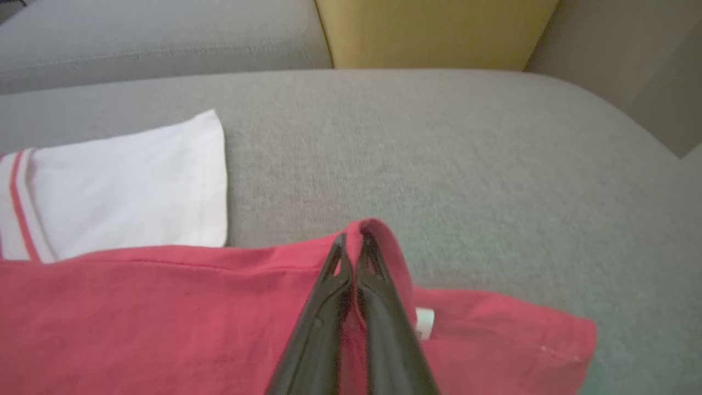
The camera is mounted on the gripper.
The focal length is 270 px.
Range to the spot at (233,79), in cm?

It's 24.9 cm away.

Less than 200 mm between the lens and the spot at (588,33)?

no

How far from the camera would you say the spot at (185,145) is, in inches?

About 6.6 in.

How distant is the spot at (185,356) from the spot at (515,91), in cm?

approx 33.2 cm

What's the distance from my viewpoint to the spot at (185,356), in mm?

99 mm, roughly.

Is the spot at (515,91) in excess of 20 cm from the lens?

yes

